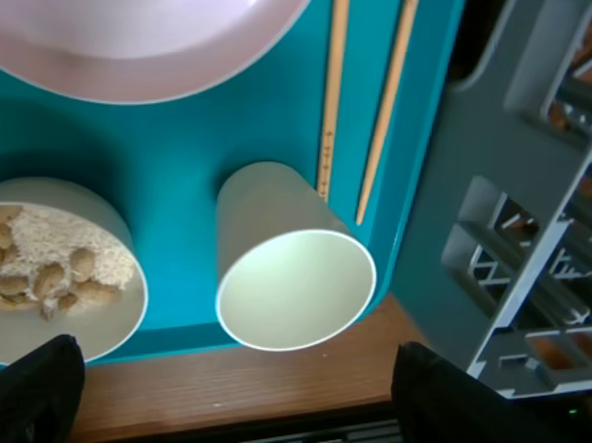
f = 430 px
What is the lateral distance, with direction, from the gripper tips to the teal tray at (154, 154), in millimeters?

left: 47mm

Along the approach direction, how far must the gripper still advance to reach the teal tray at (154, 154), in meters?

roughly 0.159m

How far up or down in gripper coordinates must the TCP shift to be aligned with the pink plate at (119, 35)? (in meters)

up: 0.056m

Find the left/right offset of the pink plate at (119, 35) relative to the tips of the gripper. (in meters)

left: 0.055m

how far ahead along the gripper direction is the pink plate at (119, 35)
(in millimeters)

roughly 144mm

